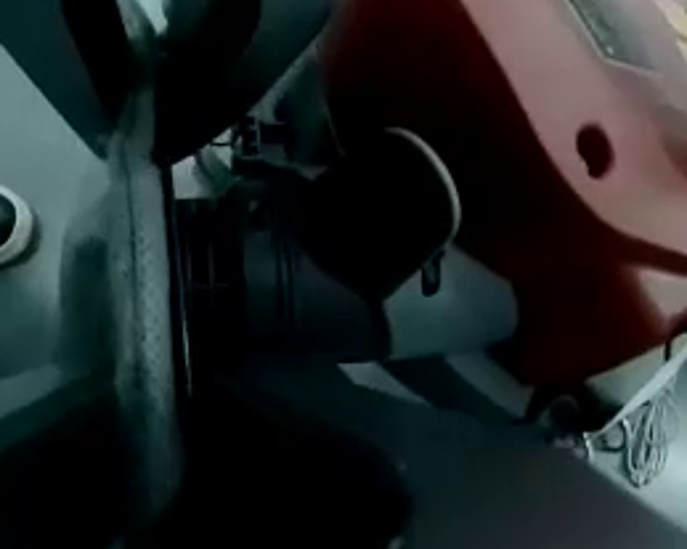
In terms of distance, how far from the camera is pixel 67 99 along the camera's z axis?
3.13 inches

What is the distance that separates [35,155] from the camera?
38.6 centimetres

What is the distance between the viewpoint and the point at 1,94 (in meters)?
0.370

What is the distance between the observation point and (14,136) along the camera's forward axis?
37.6 cm

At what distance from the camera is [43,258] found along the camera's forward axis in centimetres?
38.0

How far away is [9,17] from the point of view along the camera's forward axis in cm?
5.6

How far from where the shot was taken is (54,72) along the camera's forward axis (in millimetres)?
72

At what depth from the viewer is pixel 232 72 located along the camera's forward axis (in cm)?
9.5

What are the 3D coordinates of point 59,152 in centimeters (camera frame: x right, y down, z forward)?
(-34.7, -14.1, 39.8)

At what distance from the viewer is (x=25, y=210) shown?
0.354 metres
